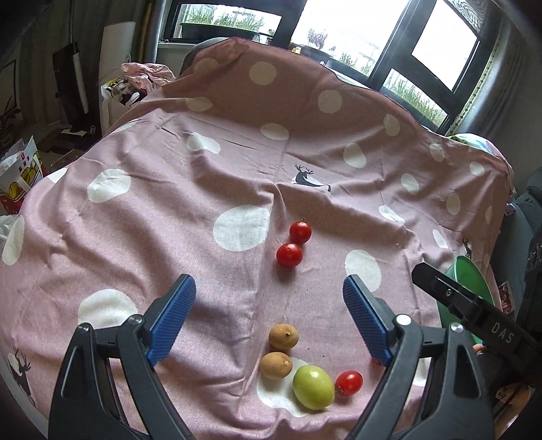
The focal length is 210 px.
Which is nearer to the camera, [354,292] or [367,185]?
[354,292]

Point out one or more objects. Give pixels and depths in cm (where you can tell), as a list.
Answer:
- bowl [474, 281]
- green fruit [313, 387]: 12.5 cm
- red tomato [349, 382]: 13.9 cm
- floor [49, 138]
- pink polka-dot cloth [169, 217]: 22.0 cm

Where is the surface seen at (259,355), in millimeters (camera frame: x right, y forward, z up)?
(-11, 157, -119)

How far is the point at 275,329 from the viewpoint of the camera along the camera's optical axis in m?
0.17

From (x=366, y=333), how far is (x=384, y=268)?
239 mm

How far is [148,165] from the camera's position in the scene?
0.820 feet

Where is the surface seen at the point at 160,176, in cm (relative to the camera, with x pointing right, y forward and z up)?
(-14.8, 24.4, 6.0)

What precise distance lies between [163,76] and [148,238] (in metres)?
0.54

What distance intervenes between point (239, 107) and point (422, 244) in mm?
516

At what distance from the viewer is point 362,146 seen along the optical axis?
1.490 feet

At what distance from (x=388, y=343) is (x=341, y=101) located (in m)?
0.55

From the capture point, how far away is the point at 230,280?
0.586 feet

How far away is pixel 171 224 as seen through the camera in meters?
0.21

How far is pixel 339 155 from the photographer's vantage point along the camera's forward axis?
1.412 feet

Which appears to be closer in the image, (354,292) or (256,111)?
(354,292)

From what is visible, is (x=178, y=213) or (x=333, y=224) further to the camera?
(x=333, y=224)

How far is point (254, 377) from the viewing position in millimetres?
137

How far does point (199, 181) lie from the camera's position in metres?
0.27
